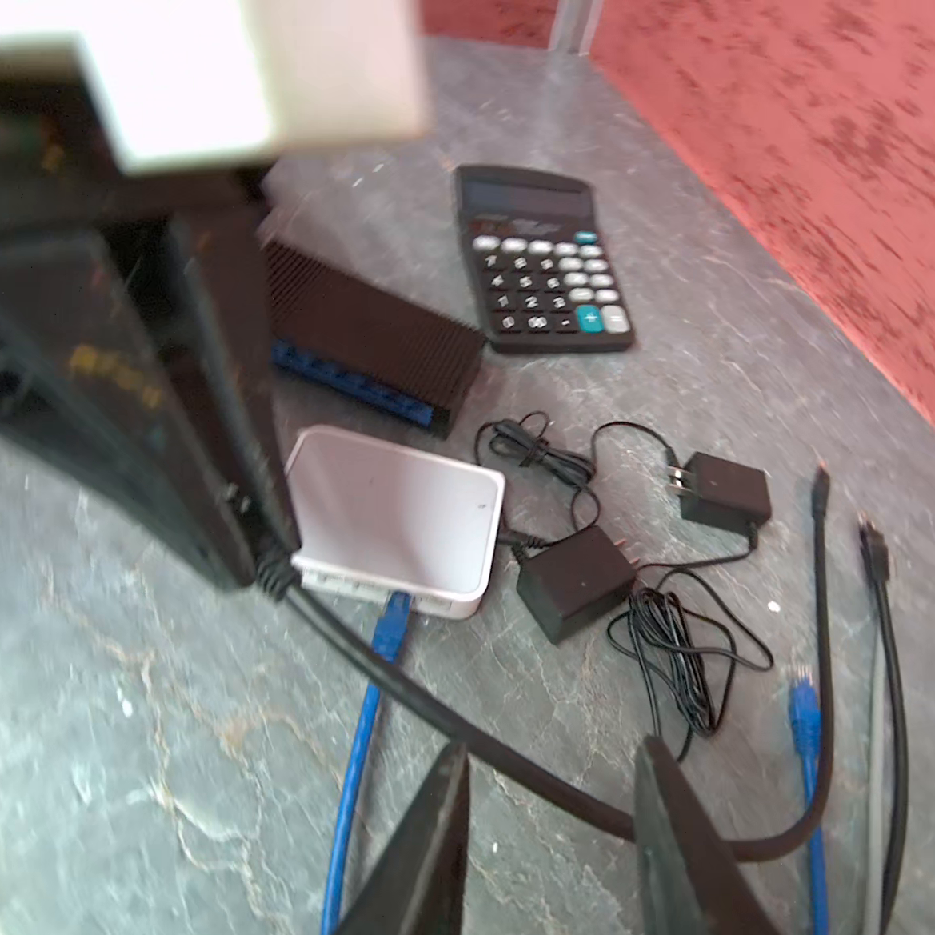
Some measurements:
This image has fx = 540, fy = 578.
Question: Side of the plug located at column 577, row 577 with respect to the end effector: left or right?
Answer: The plug located at column 577, row 577? right.

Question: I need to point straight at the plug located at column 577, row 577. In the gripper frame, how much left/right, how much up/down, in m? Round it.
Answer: Move 0.02m to the right and 0.08m down.

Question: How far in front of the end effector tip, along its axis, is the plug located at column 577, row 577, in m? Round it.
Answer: That'd be 0.15m.

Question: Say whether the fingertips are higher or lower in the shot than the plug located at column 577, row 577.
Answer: In the shot, the fingertips appear lower than the plug located at column 577, row 577.

